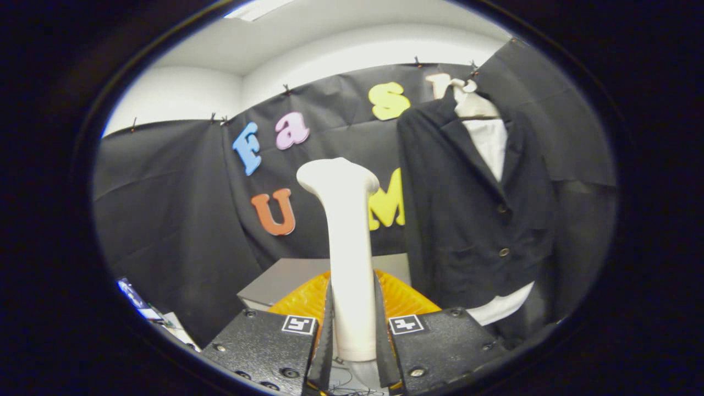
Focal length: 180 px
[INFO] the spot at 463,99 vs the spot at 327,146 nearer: spot at 463,99
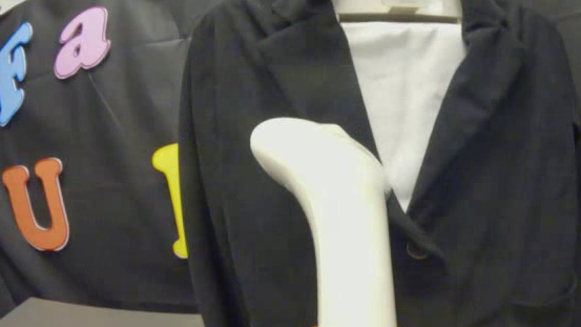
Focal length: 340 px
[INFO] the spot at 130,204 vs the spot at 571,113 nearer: spot at 571,113
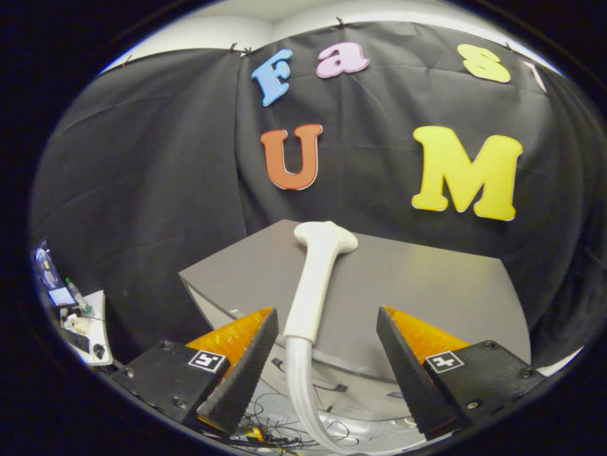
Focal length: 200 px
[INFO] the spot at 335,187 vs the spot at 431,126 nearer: spot at 431,126
